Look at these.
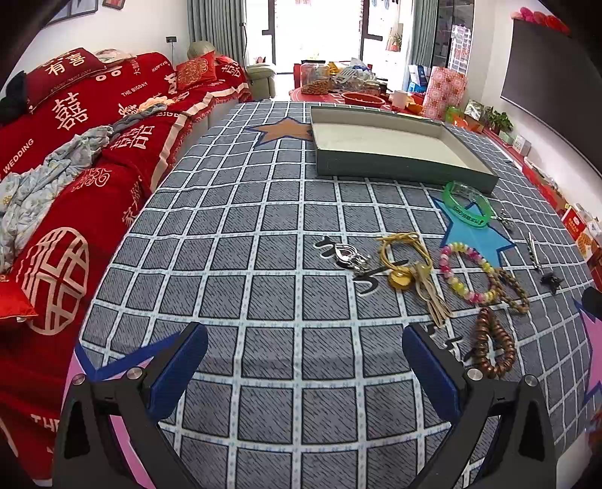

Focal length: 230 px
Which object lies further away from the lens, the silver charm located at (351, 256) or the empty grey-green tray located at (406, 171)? The more distant is the empty grey-green tray.
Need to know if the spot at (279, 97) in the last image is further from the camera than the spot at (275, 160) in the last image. Yes
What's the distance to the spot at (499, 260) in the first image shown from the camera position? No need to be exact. About 19 cm from the camera.
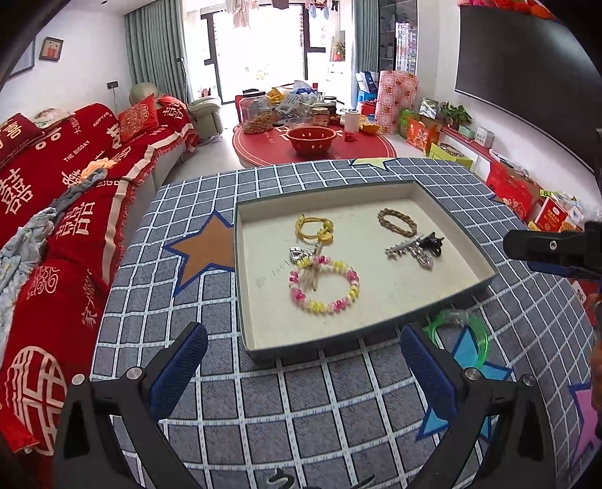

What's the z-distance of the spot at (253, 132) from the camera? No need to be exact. That's 102 cm.
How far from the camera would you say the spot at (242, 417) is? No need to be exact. It's 16 cm away.
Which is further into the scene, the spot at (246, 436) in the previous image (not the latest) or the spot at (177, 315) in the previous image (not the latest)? the spot at (177, 315) in the previous image (not the latest)
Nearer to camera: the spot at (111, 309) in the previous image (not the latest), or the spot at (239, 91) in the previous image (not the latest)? The spot at (111, 309) in the previous image (not the latest) is closer to the camera.
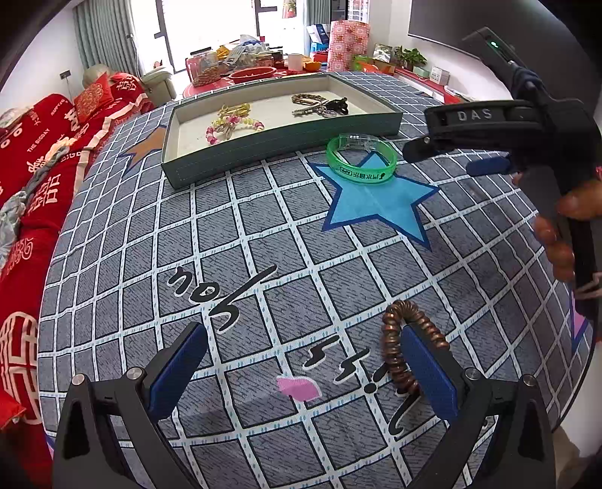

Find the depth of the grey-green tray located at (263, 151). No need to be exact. The grey-green tray located at (263, 151) sits about 22 cm away.
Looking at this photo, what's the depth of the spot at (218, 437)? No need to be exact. Depth: 10 cm.
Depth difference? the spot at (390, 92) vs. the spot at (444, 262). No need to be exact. Approximately 22 cm.
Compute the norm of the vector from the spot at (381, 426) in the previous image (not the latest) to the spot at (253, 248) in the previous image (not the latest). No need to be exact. It comes to 24 cm.
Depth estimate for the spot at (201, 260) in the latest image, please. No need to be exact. Approximately 16 cm.
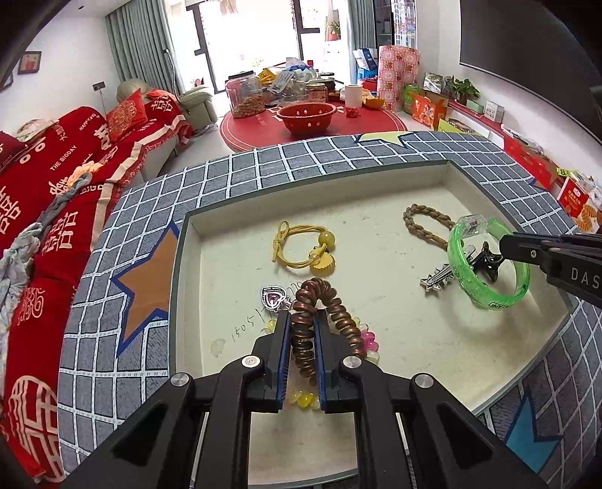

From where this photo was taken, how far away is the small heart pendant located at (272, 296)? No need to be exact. I'd say 16 cm.
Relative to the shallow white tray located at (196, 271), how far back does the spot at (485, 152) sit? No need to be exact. 12 cm farther.
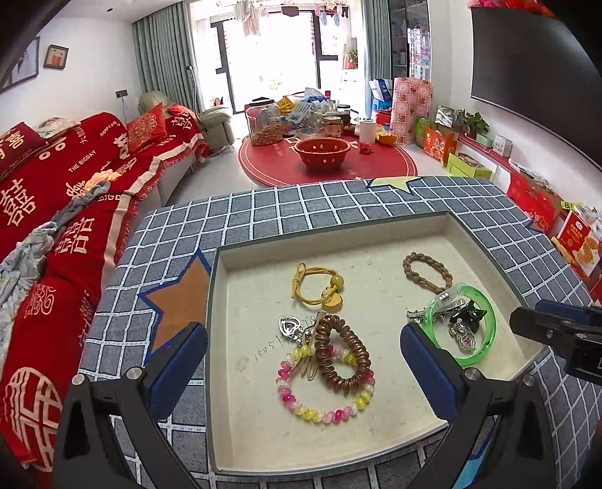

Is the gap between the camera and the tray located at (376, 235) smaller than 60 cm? Yes
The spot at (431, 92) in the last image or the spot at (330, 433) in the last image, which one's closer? The spot at (330, 433) in the last image is nearer the lens.
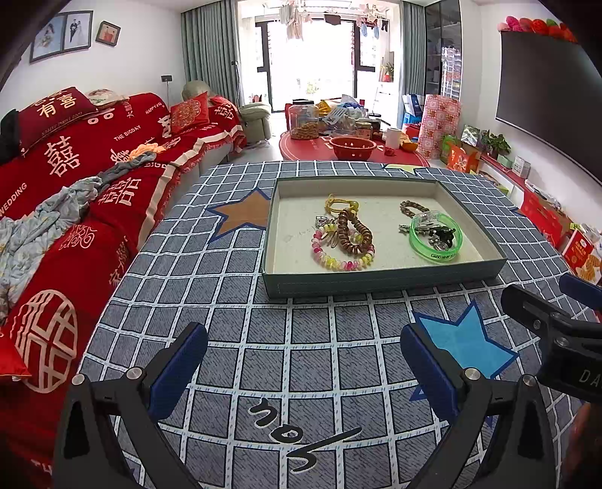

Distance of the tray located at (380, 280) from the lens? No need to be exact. Somewhere near 21 cm.
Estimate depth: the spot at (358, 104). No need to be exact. It's about 122 cm away.
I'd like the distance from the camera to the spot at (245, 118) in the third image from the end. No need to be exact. Roughly 85 cm from the viewpoint.
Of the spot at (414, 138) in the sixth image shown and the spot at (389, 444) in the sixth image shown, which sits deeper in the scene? The spot at (414, 138) in the sixth image shown is further away.
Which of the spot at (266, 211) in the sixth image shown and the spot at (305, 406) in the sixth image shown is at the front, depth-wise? It's the spot at (305, 406) in the sixth image shown.
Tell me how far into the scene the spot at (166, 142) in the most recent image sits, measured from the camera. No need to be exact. Its depth is about 139 cm.
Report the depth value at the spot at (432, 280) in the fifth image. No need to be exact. Close to 22 cm.
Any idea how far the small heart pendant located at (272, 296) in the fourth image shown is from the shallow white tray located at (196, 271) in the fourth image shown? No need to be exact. Somewhere around 8 cm.
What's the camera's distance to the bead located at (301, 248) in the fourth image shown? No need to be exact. Somewhere near 19 cm.
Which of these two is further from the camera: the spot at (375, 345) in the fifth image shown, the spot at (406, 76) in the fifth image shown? Farther: the spot at (406, 76) in the fifth image shown
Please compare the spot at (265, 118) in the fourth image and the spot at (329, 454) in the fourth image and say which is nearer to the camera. The spot at (329, 454) in the fourth image is the nearer one.
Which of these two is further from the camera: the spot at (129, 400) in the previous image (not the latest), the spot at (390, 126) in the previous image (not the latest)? The spot at (390, 126) in the previous image (not the latest).
